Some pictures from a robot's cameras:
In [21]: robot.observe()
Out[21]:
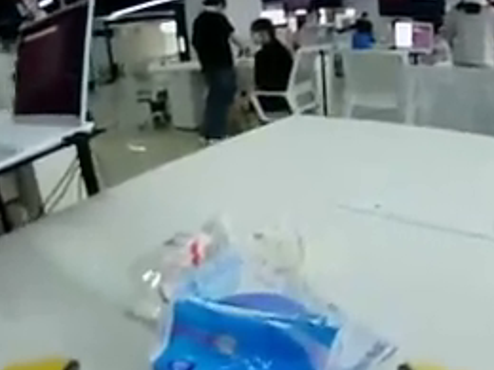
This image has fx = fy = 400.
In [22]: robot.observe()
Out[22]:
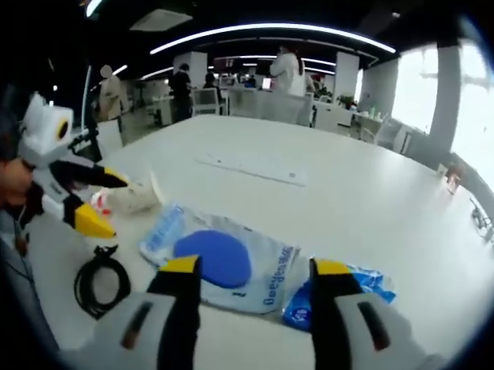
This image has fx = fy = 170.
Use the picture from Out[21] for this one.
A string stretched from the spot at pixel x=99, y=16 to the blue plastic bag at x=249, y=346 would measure 6.41 m.
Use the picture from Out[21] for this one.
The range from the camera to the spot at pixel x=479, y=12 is 2.10 m.
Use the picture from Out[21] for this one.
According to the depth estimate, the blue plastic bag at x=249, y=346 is 0.30 m from the camera.
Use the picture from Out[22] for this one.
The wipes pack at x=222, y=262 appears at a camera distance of 0.20 m.
